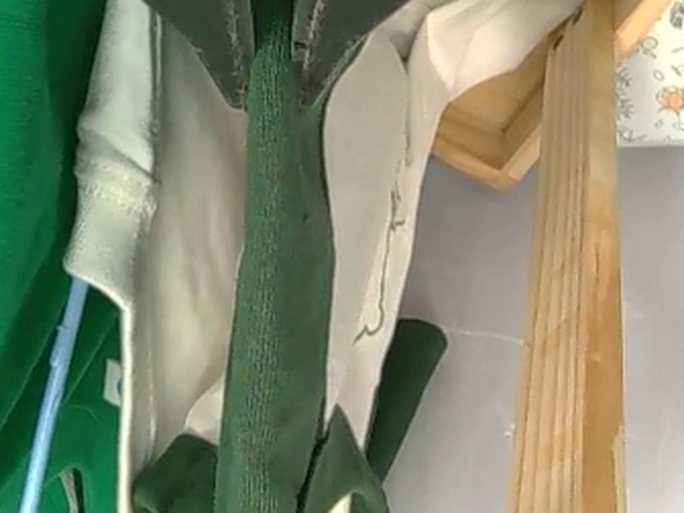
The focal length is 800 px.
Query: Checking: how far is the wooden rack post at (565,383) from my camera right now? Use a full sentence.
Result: From where the picture was taken, the wooden rack post at (565,383) is about 12.0 in away.
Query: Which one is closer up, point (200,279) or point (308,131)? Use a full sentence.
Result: Looking at point (200,279) and point (308,131), the camera sits closer to point (308,131).
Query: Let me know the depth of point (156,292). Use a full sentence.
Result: The photo places point (156,292) at a depth of 7.0 in.
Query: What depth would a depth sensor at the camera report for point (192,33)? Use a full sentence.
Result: The range from the camera to point (192,33) is 4.0 in.
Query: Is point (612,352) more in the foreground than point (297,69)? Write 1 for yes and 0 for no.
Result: 0
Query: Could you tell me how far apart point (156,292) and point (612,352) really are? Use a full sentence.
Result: From point (156,292) to point (612,352) it is 7.6 in.
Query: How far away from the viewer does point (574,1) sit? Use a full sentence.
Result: From where the picture was taken, point (574,1) is about 19.7 in away.
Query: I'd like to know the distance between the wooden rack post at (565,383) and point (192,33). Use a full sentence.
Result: The wooden rack post at (565,383) and point (192,33) sit about 9.4 in from each other.
